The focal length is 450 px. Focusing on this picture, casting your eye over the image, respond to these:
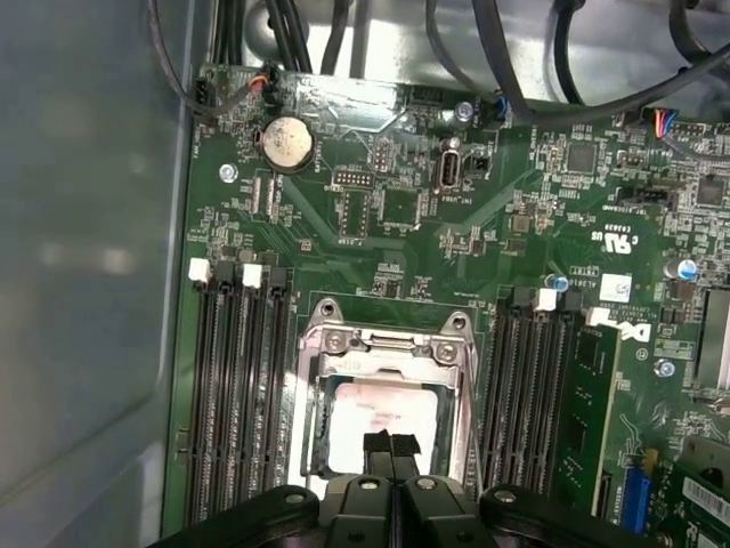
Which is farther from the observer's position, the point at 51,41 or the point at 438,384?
the point at 438,384

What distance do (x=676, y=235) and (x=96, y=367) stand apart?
0.755 feet

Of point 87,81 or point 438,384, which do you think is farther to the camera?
point 438,384

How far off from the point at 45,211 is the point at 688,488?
9.03 inches

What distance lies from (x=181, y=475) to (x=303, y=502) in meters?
0.116

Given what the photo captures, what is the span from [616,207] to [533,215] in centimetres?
3.7

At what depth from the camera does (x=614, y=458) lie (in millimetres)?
200

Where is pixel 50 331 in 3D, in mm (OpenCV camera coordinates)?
(-80, 13, 114)

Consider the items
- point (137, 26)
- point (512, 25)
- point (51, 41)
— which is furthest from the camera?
point (512, 25)

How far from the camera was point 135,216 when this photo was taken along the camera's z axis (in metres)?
0.152

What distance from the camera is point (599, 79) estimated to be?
20.2cm

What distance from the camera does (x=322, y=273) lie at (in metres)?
0.192

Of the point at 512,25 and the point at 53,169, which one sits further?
the point at 512,25

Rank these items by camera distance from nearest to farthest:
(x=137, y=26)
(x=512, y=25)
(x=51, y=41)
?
(x=51, y=41)
(x=137, y=26)
(x=512, y=25)

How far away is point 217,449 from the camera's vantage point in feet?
0.633

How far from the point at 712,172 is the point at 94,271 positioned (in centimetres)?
24.1

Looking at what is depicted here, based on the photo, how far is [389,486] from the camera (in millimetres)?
117

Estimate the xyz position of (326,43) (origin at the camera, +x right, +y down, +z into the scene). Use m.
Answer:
(-0.017, -0.106, 0.201)

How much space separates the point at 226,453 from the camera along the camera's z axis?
0.634 feet

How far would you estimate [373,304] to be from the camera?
7.60 inches

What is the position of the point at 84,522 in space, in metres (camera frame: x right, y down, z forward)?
(-0.089, 0.077, 0.142)

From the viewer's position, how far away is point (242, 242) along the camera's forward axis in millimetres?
190

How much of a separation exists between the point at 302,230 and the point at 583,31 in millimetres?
154
